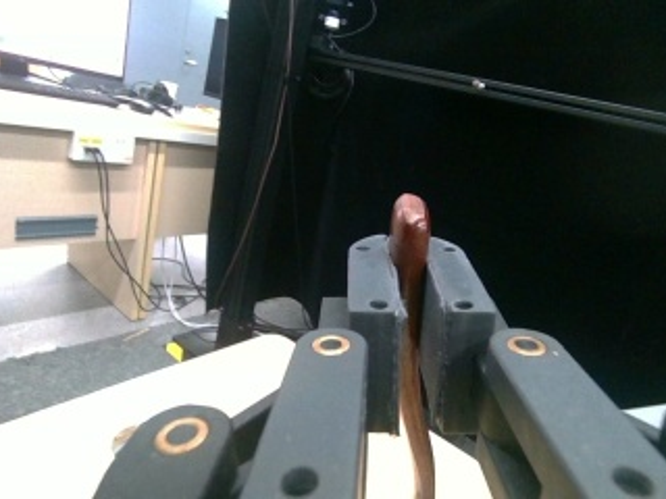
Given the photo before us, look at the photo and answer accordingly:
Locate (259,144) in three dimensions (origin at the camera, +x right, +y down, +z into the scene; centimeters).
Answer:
(-22.9, -32.8, 142.2)

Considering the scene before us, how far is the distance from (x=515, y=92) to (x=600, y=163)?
0.829 feet

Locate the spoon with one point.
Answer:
(411, 312)

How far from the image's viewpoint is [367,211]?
4.757 ft

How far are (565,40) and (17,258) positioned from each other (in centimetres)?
210.1

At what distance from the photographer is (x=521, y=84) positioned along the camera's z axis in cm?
106.4

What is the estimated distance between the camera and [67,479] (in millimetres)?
366

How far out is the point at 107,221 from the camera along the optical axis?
1.464 meters

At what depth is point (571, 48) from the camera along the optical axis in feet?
3.235

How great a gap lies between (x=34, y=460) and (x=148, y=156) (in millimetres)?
1262

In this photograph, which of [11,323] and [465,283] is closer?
[465,283]

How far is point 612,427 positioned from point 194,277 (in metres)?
1.975

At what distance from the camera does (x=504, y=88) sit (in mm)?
1041

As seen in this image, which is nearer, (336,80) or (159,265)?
(336,80)

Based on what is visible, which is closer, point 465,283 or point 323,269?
point 465,283

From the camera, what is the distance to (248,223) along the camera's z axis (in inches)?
57.83

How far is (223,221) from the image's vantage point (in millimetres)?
1485

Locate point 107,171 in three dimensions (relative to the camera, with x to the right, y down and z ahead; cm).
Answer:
(-68.8, -23.9, 141.3)
